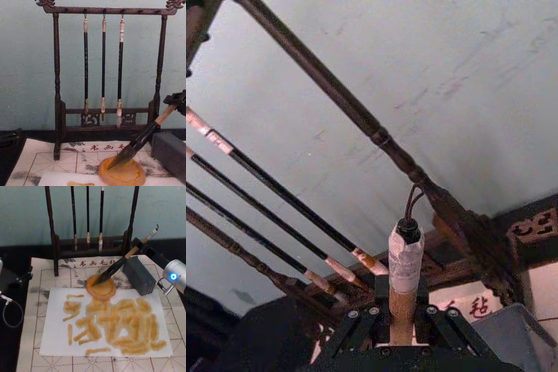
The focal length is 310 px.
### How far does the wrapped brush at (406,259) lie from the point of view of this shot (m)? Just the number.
0.13

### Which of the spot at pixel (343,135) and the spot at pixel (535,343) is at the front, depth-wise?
spot at pixel (535,343)

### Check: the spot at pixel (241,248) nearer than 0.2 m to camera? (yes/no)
No

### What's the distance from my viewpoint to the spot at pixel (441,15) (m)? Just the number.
0.25

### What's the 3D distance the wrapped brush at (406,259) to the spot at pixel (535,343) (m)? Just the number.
0.13

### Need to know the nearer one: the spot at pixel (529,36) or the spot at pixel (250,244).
spot at pixel (529,36)

